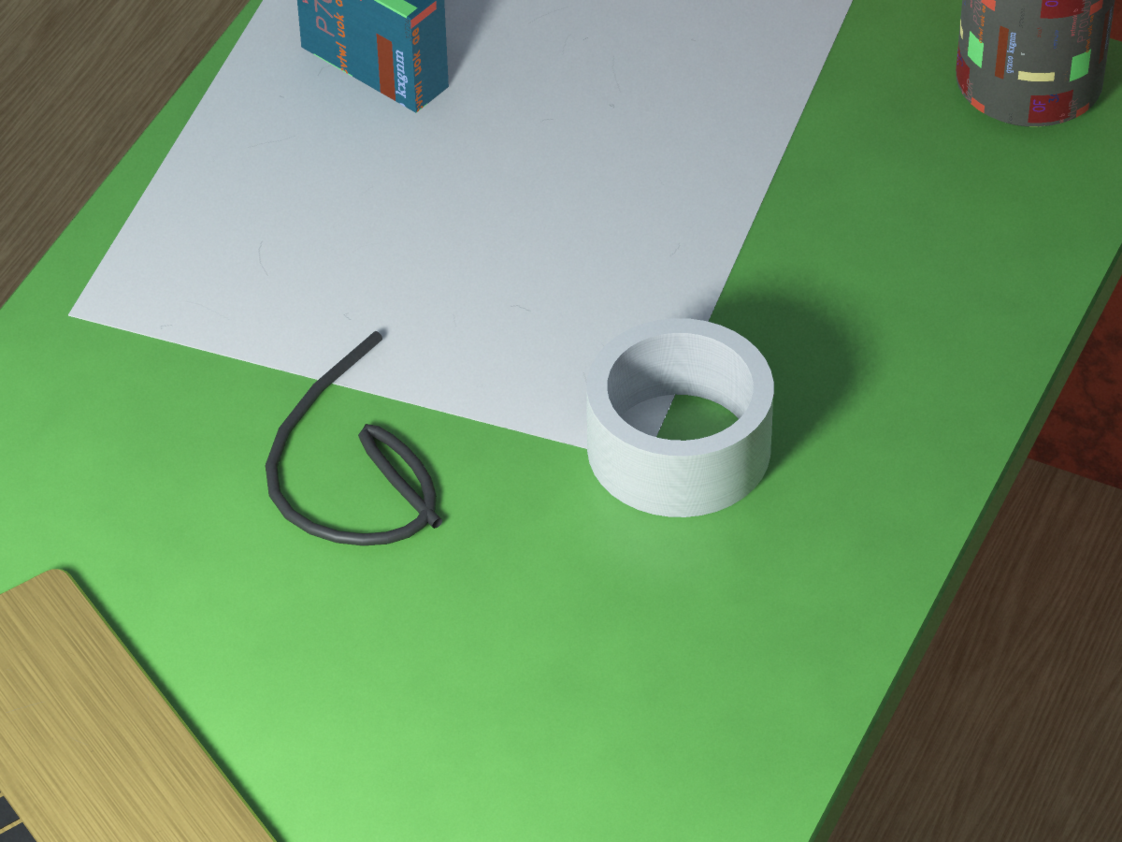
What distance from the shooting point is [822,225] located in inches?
77.16

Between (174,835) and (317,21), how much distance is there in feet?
1.86

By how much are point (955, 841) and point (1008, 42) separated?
0.84m

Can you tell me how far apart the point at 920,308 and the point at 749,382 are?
0.459ft

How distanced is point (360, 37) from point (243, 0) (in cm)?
127.7

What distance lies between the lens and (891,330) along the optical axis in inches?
74.98

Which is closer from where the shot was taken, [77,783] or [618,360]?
[77,783]

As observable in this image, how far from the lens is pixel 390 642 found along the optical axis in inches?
69.44

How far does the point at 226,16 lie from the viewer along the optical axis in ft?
10.67

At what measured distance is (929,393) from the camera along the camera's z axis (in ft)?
6.15

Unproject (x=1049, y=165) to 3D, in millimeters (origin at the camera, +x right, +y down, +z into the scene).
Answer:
(278, -146, 1990)

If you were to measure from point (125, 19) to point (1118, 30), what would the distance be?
1.10 meters

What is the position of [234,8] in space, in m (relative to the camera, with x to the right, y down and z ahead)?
(-0.305, -0.385, 3.259)

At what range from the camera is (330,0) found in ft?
6.60

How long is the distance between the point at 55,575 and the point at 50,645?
0.148 ft

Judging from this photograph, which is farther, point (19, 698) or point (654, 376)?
point (654, 376)

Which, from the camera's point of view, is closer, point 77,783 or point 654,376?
point 77,783

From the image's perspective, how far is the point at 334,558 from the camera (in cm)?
180.1

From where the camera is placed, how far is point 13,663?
1742 millimetres

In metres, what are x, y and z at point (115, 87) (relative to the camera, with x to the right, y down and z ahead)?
(-0.407, -0.304, 3.189)

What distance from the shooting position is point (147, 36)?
3234mm
